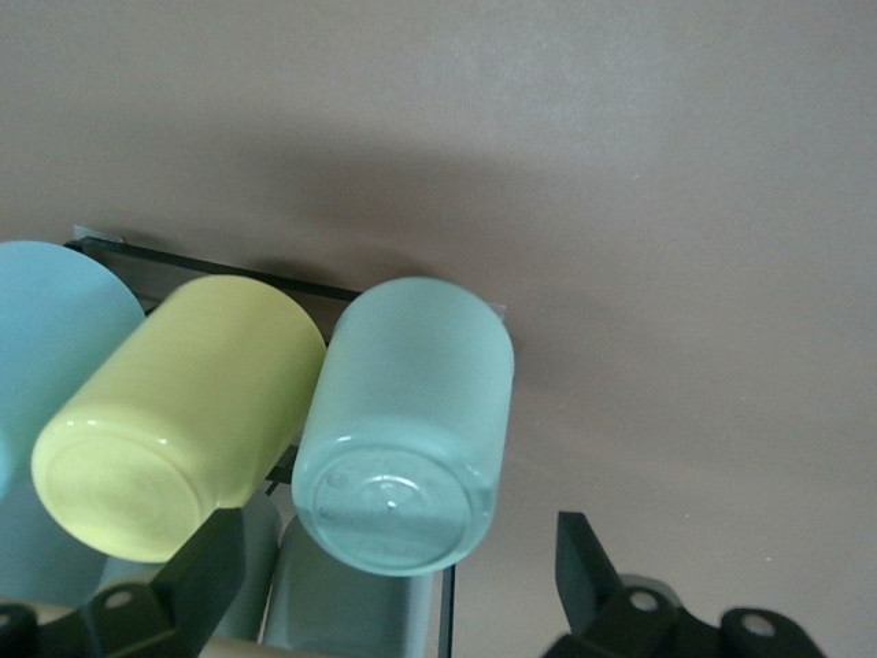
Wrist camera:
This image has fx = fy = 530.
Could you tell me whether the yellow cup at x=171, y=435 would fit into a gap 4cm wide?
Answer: No
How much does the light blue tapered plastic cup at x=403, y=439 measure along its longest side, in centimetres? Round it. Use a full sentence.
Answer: Tip to tip, the light blue tapered plastic cup at x=403, y=439 measures about 10cm.
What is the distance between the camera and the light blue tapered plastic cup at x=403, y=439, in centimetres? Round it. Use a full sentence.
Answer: The light blue tapered plastic cup at x=403, y=439 lies at roughly 14cm from the camera.
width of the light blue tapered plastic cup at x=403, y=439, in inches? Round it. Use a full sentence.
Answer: The estimated width of the light blue tapered plastic cup at x=403, y=439 is 2in.
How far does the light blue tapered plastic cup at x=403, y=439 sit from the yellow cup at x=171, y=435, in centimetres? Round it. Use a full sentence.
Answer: A string stretched from the yellow cup at x=171, y=435 to the light blue tapered plastic cup at x=403, y=439 would measure 6cm.
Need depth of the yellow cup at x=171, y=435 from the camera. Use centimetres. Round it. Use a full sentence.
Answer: The estimated depth of the yellow cup at x=171, y=435 from the camera is 14cm.
